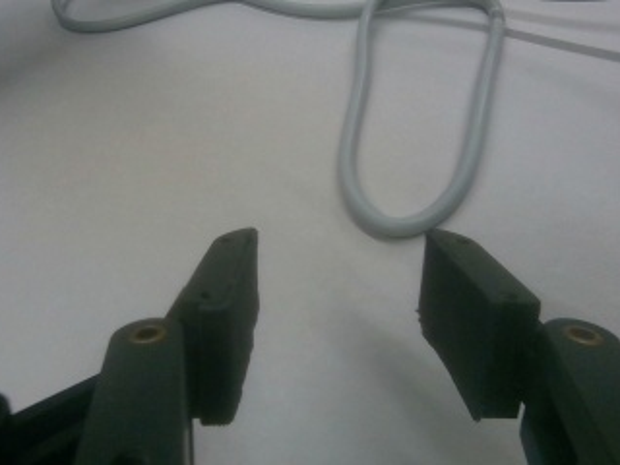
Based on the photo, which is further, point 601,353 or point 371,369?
point 371,369

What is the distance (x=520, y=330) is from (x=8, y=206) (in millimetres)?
244

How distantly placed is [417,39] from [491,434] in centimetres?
19.9

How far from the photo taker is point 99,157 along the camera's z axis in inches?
8.87

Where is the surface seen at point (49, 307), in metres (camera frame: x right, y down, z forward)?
(-0.112, 0.032, 0.177)

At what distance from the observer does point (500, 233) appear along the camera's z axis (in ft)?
0.53

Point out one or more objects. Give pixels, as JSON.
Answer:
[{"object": "cable", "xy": [398, 219]}]

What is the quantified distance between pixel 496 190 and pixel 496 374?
11.3 cm

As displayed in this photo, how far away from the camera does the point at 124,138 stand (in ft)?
0.76

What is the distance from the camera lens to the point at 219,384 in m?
0.07

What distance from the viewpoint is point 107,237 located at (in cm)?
19.3

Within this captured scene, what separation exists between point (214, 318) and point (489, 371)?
0.05 metres

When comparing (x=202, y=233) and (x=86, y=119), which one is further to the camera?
(x=86, y=119)

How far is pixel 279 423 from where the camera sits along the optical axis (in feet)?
0.45

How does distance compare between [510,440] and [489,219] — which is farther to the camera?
[489,219]

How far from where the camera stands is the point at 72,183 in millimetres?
218

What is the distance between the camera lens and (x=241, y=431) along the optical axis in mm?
136

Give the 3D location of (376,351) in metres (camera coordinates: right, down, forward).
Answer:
(0.023, 0.041, 0.144)
